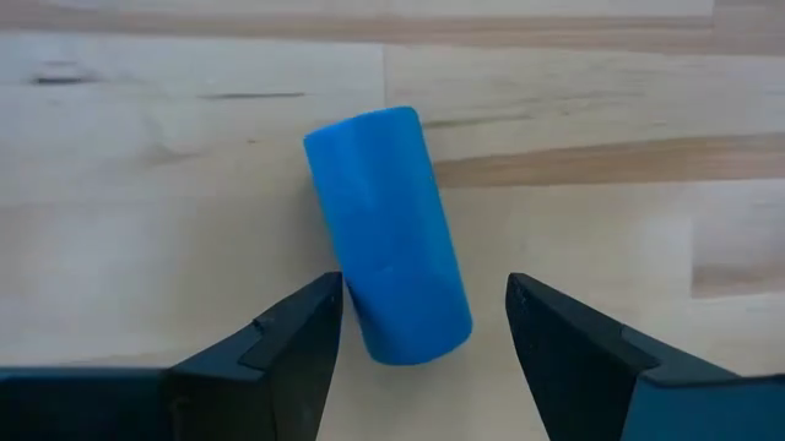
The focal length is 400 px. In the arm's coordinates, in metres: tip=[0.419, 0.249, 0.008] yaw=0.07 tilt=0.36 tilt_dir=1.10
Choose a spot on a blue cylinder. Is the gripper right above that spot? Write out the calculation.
Blue cylinder: pixel (386, 233)
Where the gripper would land: (431, 293)
Gap right in the image ≈ -0.014 m
Gap up in the image ≈ 0.018 m
Image right, in the arm's axes = (cos(yaw), sin(yaw)) = (cos(0.07), sin(0.07)) = (0.998, 0.070)
Image up, in the arm's axes = (-sin(yaw), cos(yaw)) = (-0.070, 0.998)
Move = gap right × image right + gap up × image up = -0.014 × (0.998, 0.070) + 0.018 × (-0.070, 0.998) = (-0.015, 0.017) m
Goal = tip + move = (0.419, 0.249) + (-0.015, 0.017) = (0.404, 0.266) m
Distance to move = √((-0.015)² + 0.017²) = 0.023 m
Lined up (within 0.02 m)? 0.023 ≥ 0.02, so no
